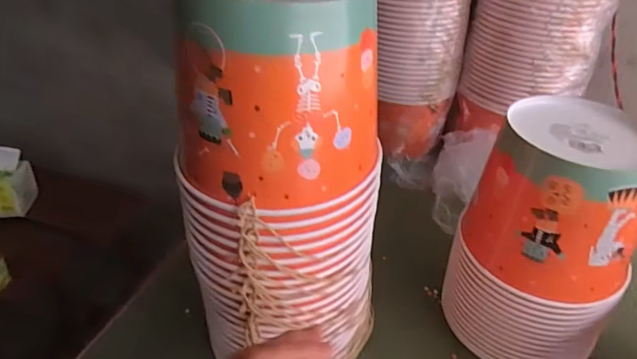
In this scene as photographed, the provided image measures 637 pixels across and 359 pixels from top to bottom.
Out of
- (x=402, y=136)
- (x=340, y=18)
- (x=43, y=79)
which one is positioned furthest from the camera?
(x=43, y=79)

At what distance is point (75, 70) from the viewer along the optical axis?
114.8cm

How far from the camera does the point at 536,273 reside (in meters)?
0.369

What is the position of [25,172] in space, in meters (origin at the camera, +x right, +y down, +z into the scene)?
(-0.588, -0.015, 0.949)

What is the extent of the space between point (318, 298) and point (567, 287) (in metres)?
0.215

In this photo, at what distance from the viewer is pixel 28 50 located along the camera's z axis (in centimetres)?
105.1

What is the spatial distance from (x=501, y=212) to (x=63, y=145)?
1.161m

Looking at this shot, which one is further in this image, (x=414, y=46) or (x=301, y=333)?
(x=414, y=46)

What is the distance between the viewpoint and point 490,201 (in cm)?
38.7

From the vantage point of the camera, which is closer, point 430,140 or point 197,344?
point 197,344

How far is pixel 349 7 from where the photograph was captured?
28.0 centimetres

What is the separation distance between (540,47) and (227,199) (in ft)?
1.556

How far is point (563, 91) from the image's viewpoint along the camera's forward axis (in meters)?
0.591

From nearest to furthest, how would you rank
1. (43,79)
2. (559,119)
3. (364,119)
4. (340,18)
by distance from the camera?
1. (340,18)
2. (364,119)
3. (559,119)
4. (43,79)

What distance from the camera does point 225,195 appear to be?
0.306 metres

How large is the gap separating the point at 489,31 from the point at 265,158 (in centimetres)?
45.9

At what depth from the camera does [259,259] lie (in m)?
0.327

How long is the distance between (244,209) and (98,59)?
108.9cm

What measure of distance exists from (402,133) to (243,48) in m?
0.462

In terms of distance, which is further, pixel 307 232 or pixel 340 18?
pixel 307 232

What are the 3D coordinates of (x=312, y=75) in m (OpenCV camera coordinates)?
(-0.003, -0.062, 0.263)

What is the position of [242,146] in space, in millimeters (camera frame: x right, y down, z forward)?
(-47, -21, 281)

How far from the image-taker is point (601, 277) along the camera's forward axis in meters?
0.362
